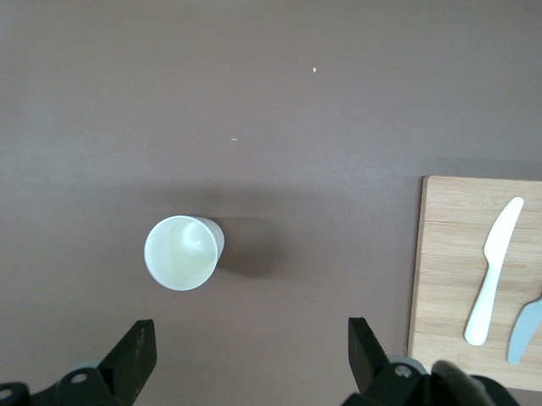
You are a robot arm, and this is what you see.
Determine the left-right offset of the wooden cutting board seen at (461, 207) from the fingertips. Report lengths in inches.
=> right: 8.9 in
What is the fingertip distance to the white cup seen at (183, 244) (inches)?
=> 9.7 in
Looking down the gripper's axis, how far ahead of the tips is the wooden cutting board seen at (461, 207) (inches)?
=> 8.1 in
